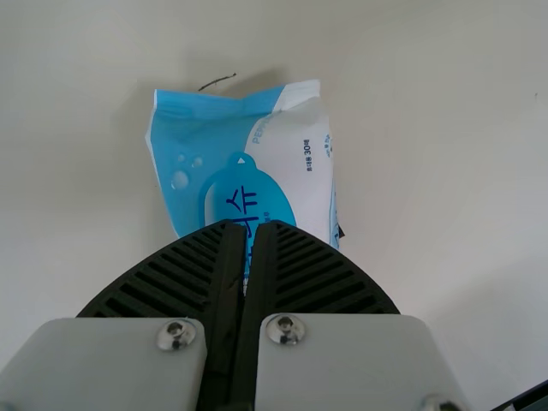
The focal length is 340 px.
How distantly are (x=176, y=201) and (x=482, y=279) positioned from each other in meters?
0.193

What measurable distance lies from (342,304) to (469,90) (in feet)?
0.553

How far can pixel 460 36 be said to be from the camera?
0.603ft

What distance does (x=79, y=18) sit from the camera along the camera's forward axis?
177mm

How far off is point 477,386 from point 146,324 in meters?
0.248

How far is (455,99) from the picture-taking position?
0.623 feet

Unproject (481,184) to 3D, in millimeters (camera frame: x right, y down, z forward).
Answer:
(125, -9, 200)

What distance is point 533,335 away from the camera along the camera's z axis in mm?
219

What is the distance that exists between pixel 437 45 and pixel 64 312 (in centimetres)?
27.1

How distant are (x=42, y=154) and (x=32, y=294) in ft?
0.284

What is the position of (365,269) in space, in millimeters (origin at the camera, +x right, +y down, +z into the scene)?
(56, 43, 207)

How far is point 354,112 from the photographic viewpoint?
0.622 ft

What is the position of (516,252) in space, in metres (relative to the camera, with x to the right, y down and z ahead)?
(0.153, 0.033, 0.208)

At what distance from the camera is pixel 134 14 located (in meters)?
0.177

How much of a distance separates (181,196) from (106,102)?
0.087 meters

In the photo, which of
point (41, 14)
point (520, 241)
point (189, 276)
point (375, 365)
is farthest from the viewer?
point (520, 241)

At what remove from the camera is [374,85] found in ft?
0.614

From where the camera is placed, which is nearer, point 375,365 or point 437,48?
point 375,365

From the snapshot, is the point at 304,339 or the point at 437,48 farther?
the point at 437,48

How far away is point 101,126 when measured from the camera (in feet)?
0.613

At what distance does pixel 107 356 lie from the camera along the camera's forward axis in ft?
0.199

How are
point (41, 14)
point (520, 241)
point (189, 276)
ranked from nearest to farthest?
point (189, 276)
point (41, 14)
point (520, 241)

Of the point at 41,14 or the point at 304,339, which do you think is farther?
the point at 41,14
